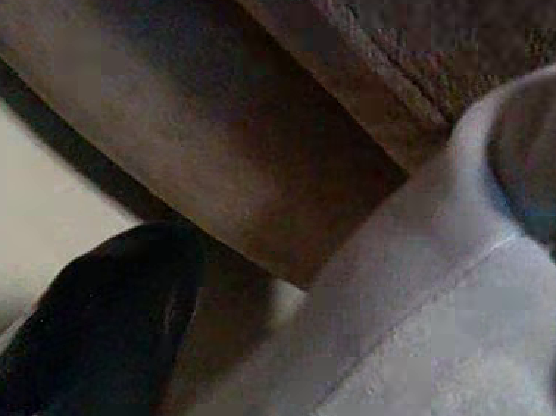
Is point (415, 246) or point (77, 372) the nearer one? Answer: point (77, 372)
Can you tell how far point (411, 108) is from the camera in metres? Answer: about 0.12 m
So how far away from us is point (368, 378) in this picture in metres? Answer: about 0.08 m
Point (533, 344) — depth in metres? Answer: about 0.08 m
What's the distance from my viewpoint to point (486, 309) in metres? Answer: about 0.08 m
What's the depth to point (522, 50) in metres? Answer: about 0.10 m
